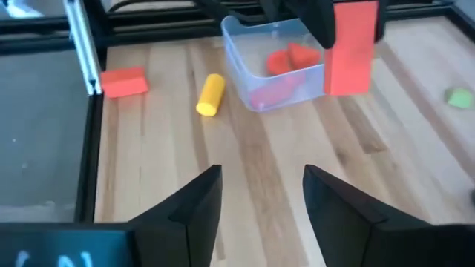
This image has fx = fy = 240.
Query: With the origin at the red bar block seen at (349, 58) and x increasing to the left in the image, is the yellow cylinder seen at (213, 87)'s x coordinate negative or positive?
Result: positive
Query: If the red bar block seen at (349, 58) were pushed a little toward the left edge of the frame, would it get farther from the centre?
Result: no
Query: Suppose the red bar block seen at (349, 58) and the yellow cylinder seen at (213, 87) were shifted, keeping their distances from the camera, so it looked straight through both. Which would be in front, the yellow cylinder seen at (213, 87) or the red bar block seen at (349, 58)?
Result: the red bar block
